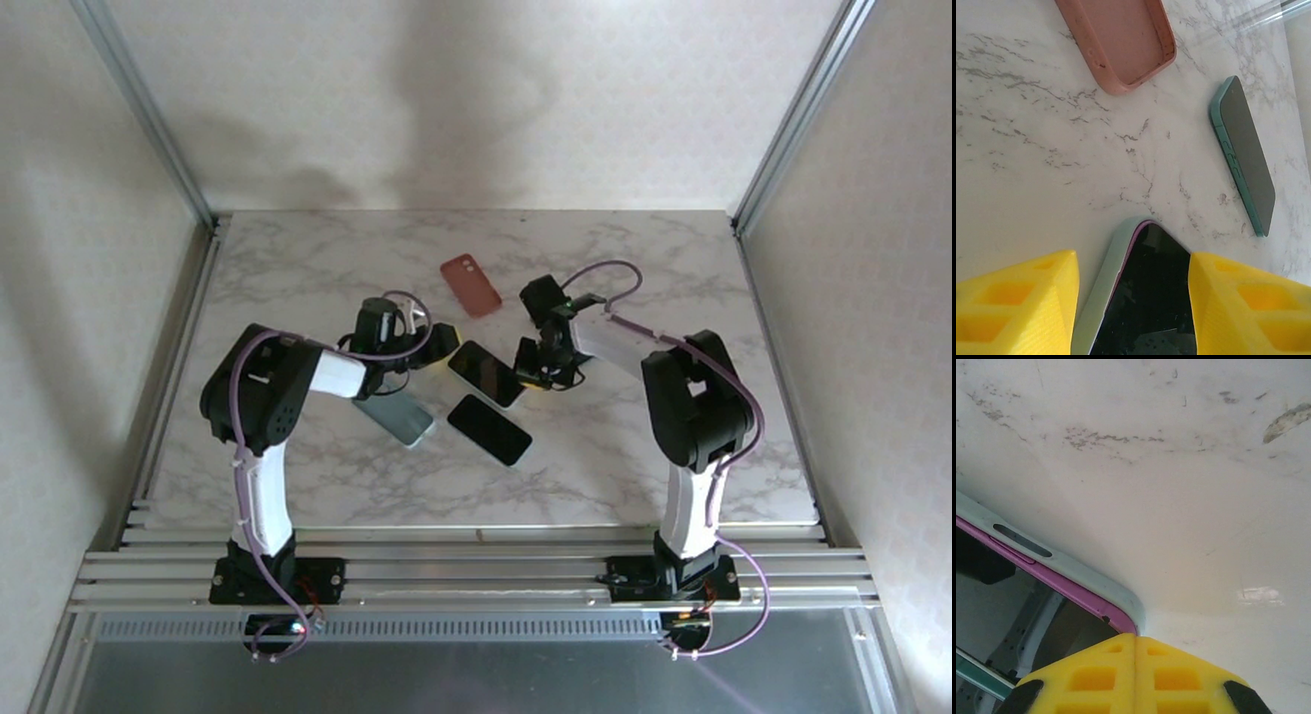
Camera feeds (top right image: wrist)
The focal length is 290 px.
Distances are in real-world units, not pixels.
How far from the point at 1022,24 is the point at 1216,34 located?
0.213 metres

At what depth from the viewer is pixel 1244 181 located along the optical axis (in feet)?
0.807

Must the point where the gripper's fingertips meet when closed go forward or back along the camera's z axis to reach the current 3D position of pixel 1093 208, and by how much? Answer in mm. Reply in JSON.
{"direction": "forward", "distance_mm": 26}

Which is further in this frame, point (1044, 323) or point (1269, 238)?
point (1269, 238)

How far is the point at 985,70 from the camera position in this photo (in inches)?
3.67

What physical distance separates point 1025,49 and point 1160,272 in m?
0.108

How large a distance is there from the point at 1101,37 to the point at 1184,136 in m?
0.083

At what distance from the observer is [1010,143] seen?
9.7 cm

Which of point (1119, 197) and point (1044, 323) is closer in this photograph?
point (1044, 323)

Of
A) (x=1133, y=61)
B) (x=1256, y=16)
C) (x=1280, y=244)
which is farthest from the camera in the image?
(x=1256, y=16)

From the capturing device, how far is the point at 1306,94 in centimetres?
60.7

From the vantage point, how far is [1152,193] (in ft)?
0.509

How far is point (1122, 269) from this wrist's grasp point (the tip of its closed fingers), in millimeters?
20

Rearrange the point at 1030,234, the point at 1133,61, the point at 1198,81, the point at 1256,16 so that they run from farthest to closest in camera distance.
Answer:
the point at 1256,16
the point at 1198,81
the point at 1133,61
the point at 1030,234

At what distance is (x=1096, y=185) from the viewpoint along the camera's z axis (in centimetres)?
12.5

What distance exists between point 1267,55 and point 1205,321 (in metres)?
0.448

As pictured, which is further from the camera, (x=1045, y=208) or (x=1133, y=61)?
(x=1133, y=61)

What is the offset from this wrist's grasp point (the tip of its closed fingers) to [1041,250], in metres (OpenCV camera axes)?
(-0.032, -0.004, 0.005)

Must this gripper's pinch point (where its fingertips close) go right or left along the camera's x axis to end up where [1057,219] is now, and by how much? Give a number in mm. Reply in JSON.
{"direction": "left", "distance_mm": 29}

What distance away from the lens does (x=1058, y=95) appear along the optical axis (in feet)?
0.378

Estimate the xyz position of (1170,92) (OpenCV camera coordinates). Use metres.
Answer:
(0.024, -0.054, 0.185)

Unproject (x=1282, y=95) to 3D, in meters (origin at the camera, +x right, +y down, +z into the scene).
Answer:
(0.245, -0.134, 0.473)

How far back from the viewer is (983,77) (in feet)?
0.303

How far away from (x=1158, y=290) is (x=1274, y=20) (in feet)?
1.839

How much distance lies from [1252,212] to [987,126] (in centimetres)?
23.5

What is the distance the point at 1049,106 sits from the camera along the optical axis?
0.364 feet

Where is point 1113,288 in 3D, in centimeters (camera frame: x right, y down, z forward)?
(-0.8, 4.1, 10.8)
